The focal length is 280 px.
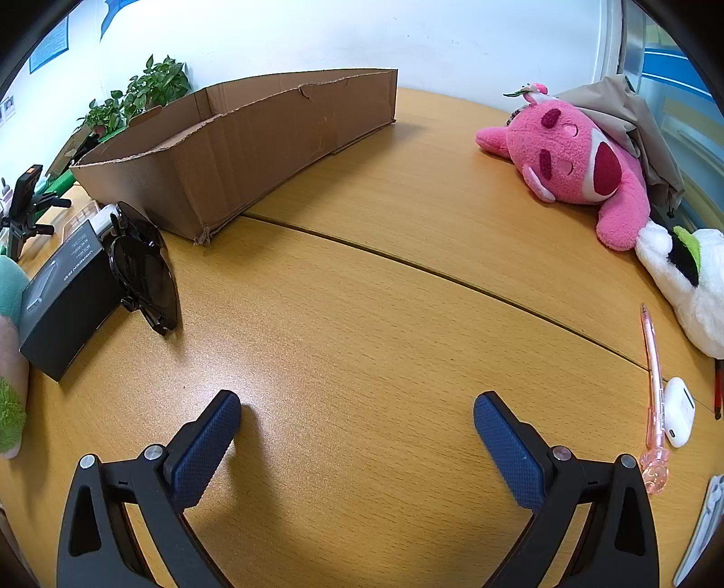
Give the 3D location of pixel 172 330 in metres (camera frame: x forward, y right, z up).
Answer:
(0.138, -0.110, -0.010)

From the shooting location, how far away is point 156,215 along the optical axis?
0.185 m

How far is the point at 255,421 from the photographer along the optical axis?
111 millimetres

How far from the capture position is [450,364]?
0.127m

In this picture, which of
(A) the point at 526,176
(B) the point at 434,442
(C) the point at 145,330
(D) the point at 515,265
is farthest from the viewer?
(A) the point at 526,176

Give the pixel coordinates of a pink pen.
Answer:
(654, 389)

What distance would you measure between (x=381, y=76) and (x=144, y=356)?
360mm

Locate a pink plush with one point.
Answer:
(579, 168)

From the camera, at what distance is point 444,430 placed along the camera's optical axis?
0.355 feet

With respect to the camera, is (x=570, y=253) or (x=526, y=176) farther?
(x=526, y=176)

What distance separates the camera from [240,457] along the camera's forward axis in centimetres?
10.1

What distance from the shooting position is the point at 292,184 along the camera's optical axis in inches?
8.92

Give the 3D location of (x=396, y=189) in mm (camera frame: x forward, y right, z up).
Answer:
(220, 32, 105)

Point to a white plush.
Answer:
(684, 284)

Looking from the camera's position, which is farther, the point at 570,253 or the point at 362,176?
the point at 362,176

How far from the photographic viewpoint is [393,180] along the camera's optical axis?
0.231 metres

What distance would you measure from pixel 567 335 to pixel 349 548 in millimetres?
162

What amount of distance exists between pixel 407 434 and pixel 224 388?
0.087 metres

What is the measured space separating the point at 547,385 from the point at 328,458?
0.373 feet

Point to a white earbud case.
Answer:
(678, 412)

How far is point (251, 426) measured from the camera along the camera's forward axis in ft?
0.360
